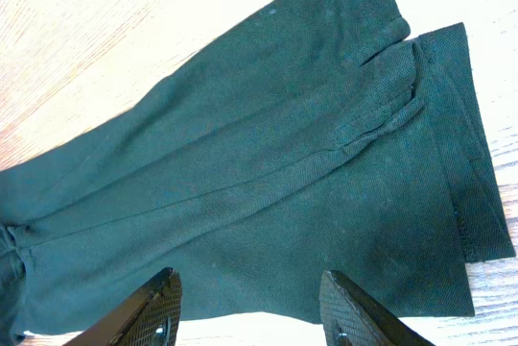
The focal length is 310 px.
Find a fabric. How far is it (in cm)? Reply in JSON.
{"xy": [292, 166], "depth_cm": 21.3}
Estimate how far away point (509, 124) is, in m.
0.16
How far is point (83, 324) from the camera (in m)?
0.32
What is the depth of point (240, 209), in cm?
23.2
